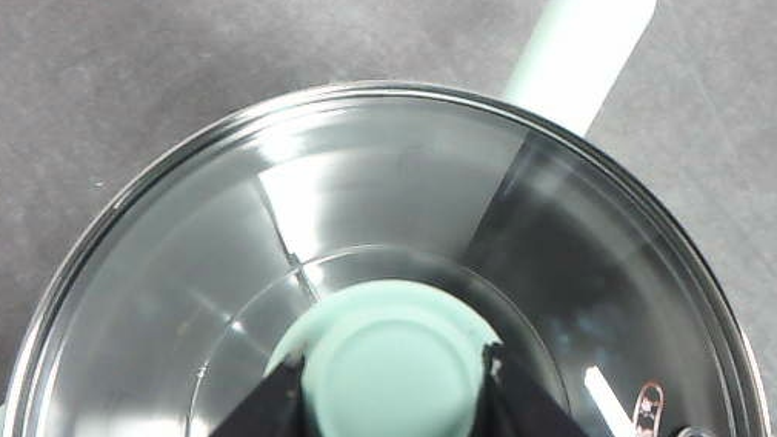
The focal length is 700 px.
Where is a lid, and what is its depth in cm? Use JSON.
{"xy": [323, 191], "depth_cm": 18.5}
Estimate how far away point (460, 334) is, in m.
0.12
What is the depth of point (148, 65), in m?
0.34
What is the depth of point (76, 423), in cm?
15.2
